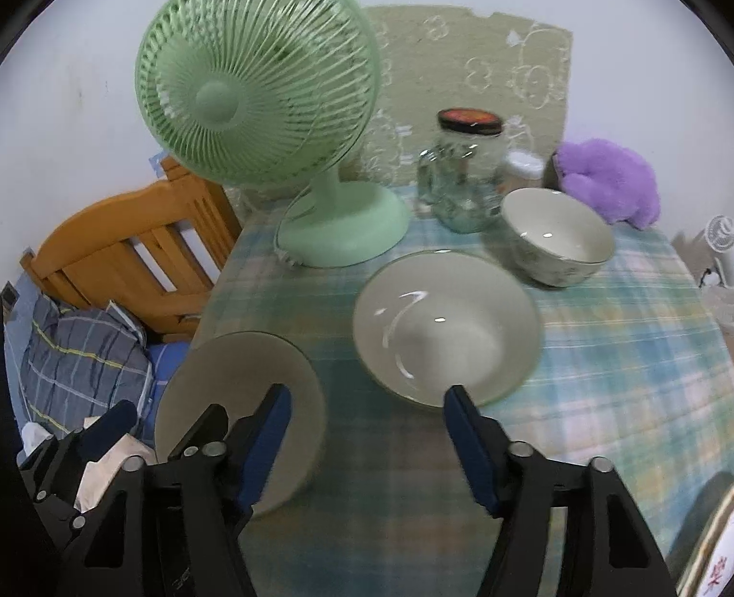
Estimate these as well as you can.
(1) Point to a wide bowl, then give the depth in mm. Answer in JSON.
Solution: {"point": [446, 327], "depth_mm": 233}
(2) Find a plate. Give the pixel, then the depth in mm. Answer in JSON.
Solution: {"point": [248, 366], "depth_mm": 189}
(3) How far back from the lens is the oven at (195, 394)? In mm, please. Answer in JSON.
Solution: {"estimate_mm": null}
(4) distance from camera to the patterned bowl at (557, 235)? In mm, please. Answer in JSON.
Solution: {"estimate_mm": 277}
